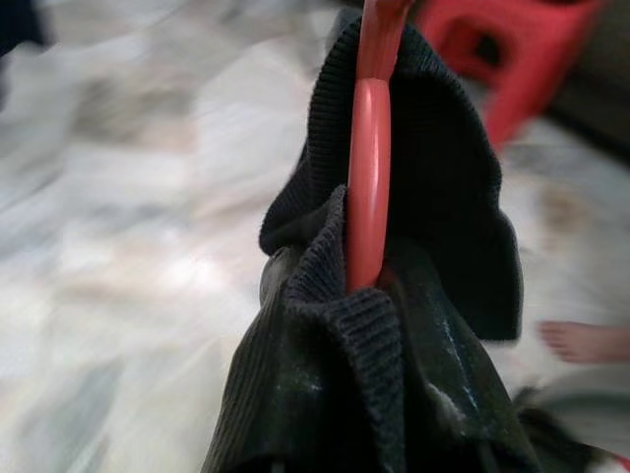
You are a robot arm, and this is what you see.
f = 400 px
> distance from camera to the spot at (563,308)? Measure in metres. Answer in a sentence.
The depth of the spot at (563,308) is 0.911 metres.
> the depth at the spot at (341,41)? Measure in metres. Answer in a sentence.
From the lens, the spot at (341,41) is about 0.075 metres away.
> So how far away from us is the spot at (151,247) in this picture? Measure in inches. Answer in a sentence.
The range from the camera to the spot at (151,247) is 34.2 inches.
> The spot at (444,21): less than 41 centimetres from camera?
Nope.
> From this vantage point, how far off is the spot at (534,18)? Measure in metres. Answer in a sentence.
The spot at (534,18) appears at a camera distance of 0.832 metres.
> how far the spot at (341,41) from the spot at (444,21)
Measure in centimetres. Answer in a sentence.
The spot at (341,41) and the spot at (444,21) are 95.9 centimetres apart.
